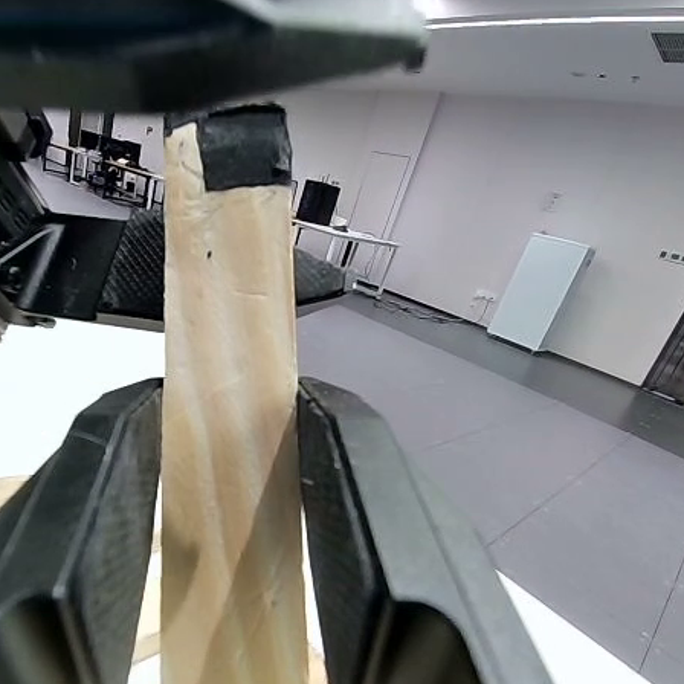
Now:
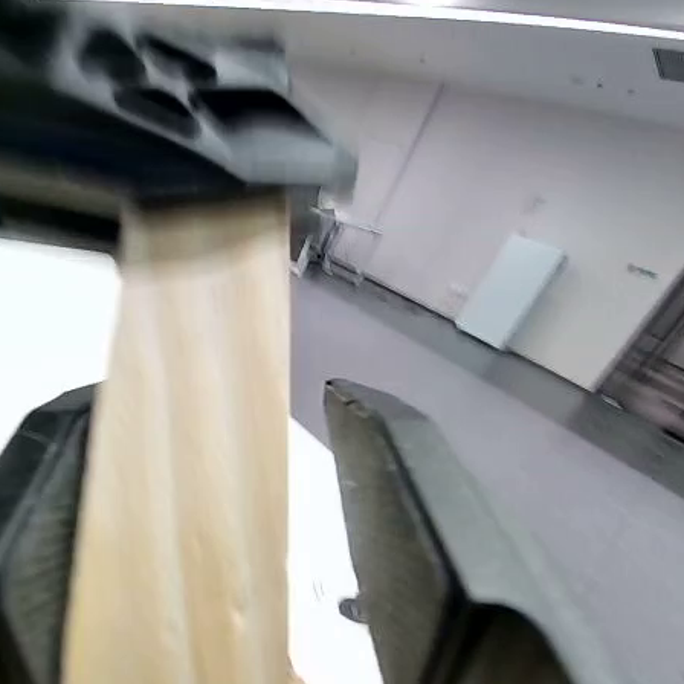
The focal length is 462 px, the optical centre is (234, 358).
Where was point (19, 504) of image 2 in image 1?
on the gripper
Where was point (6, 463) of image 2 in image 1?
on the gripper
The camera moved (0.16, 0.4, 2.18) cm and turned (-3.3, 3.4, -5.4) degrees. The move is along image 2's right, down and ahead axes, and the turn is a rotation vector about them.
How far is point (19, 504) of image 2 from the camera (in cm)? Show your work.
Same point in image 1: it moves with the camera, so can't triangulate
Depth by eye ≈ 5.8 cm
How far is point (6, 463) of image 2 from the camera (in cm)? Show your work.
Same point in image 1: it moves with the camera, so can't triangulate
Depth by eye ≈ 6.4 cm
